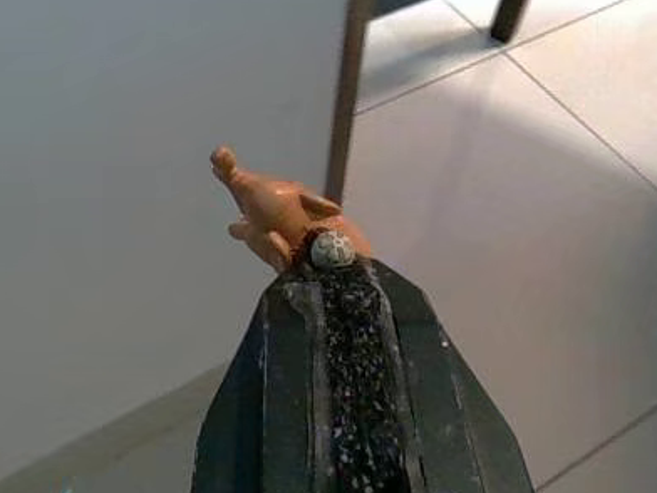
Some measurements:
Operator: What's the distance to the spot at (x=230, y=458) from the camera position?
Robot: 6.5 cm or so.
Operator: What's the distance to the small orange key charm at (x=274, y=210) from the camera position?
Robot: 11.2 cm or so.
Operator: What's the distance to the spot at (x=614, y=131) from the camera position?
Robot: 103.3 cm or so.
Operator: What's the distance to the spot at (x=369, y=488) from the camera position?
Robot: 7.2 cm or so.
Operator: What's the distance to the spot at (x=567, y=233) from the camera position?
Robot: 92.6 cm or so.
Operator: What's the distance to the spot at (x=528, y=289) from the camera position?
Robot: 88.1 cm or so.
